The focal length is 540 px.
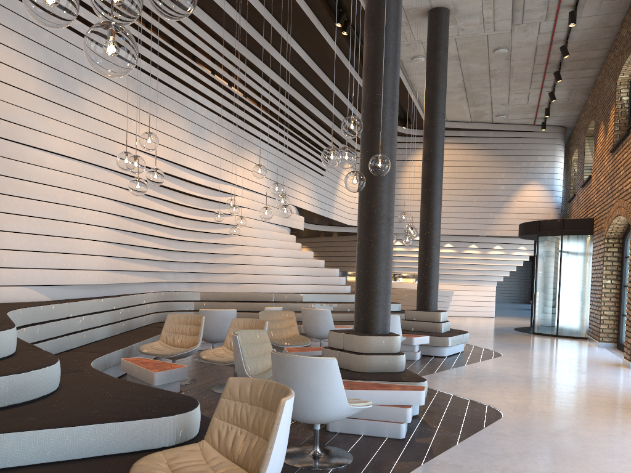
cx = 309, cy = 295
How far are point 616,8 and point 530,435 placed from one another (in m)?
8.74

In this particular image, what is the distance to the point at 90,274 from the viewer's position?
656 centimetres

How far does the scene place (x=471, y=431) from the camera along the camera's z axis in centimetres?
464

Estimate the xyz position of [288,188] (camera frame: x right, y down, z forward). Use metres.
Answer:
(-0.48, -2.41, 12.22)

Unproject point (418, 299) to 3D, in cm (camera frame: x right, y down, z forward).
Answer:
(196, 8, 976)

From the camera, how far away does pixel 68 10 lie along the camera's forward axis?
1.73 metres

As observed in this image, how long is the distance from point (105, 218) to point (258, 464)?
522cm

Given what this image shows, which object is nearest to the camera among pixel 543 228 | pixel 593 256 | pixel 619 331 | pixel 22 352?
pixel 22 352

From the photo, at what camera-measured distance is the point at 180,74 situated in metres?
8.07

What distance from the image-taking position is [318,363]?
3495mm

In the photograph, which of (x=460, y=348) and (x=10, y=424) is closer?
(x=10, y=424)

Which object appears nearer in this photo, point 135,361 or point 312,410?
point 312,410

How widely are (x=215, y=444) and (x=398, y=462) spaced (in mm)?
1616

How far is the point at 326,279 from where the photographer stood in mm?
11544

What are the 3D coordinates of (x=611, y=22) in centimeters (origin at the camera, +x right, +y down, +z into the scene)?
(561, -506, 1008)

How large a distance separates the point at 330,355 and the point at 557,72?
10126 millimetres

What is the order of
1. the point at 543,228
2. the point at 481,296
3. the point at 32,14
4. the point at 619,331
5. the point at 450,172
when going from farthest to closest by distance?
the point at 481,296 → the point at 450,172 → the point at 543,228 → the point at 619,331 → the point at 32,14

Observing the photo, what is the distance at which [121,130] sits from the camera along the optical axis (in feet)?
22.7

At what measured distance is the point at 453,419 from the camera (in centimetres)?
501

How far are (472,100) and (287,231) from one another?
22.1 feet

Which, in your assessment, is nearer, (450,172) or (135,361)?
(135,361)

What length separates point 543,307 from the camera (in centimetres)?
1306

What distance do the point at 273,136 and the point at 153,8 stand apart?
9.83m
